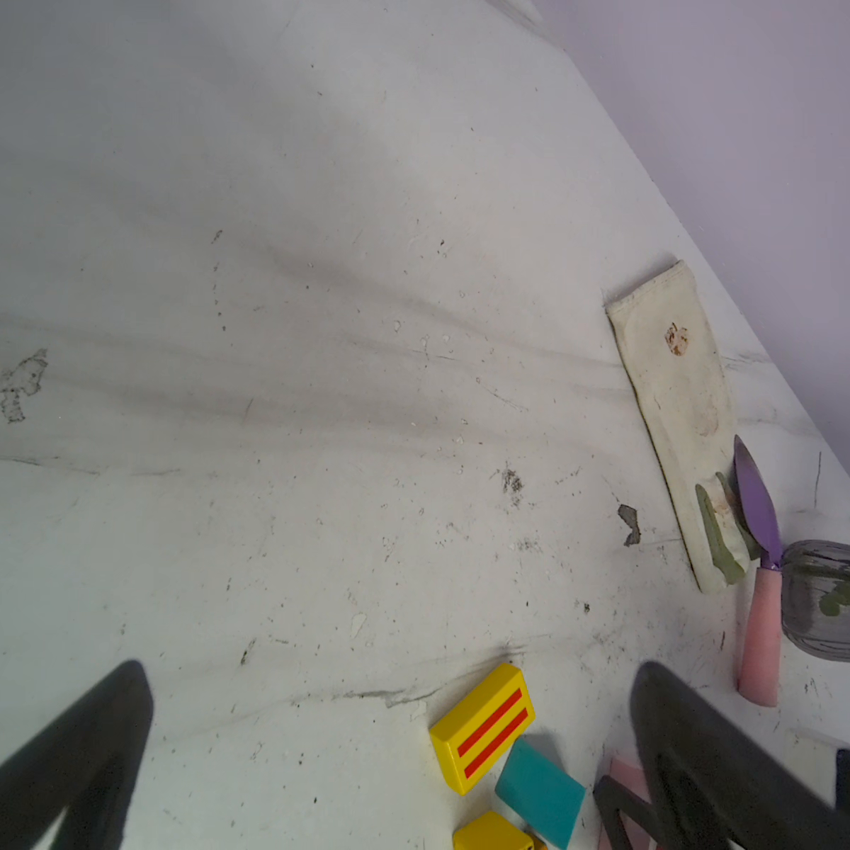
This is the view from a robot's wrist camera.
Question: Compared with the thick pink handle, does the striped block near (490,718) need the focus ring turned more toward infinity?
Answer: No.

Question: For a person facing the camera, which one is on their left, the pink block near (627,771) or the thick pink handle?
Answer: The thick pink handle.

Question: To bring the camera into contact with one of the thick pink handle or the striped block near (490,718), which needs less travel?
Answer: The striped block.

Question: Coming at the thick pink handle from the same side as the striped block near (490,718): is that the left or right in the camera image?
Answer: Left.

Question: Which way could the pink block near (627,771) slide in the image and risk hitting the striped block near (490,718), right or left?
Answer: Left.

